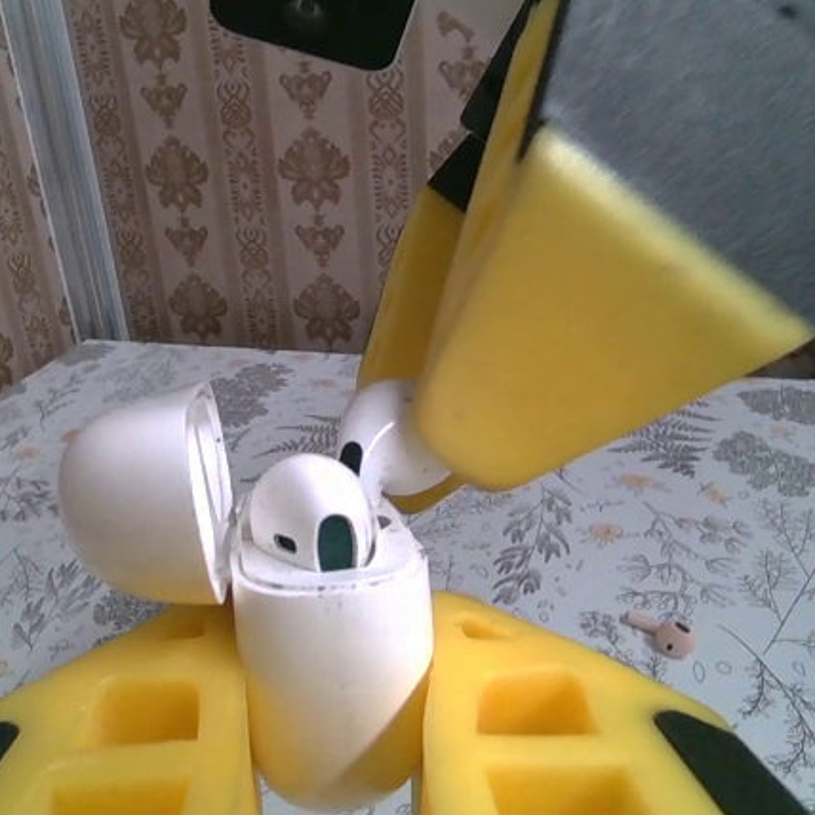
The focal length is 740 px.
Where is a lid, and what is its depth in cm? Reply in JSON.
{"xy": [147, 494], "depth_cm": 6.8}
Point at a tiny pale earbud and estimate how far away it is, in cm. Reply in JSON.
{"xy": [671, 636], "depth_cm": 32.1}
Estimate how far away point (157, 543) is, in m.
0.07
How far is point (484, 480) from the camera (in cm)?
8.9
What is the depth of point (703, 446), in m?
0.48
